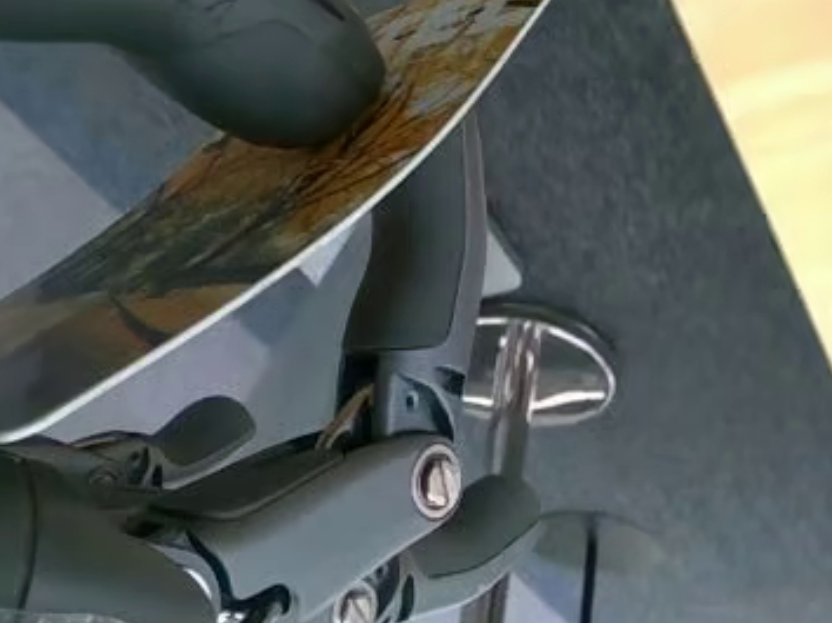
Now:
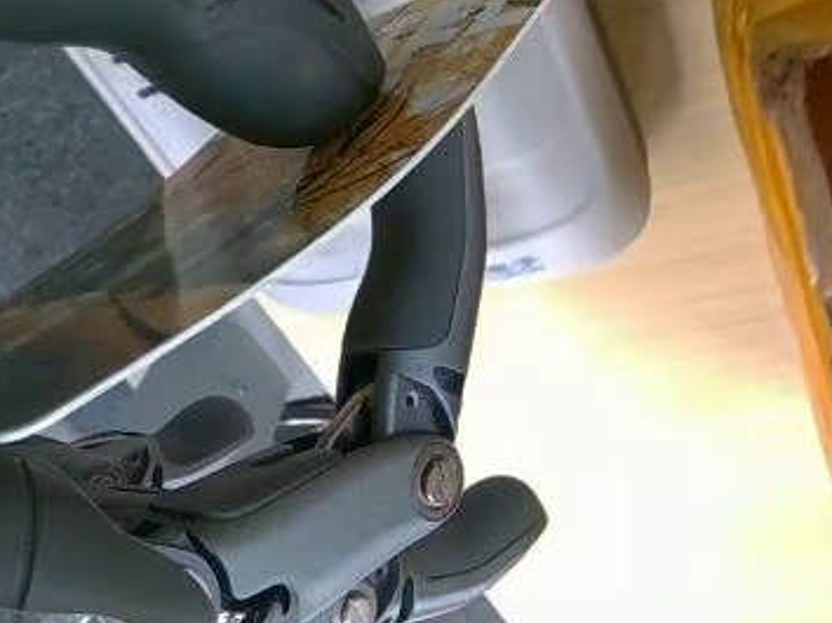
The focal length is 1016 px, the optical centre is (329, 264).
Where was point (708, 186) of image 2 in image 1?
out of view
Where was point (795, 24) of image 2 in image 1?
out of view
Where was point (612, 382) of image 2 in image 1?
out of view
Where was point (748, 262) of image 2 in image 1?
out of view
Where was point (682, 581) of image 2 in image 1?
out of view
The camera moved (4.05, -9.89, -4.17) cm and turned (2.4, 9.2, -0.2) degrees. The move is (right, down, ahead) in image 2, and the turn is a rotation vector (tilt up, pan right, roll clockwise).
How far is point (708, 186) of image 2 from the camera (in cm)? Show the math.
In image 1: out of view, so can't triangulate
Estimated depth ≈ 22.3 cm
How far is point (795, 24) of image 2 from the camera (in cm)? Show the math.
In image 1: out of view, so can't triangulate
Estimated depth ≈ 12.4 cm
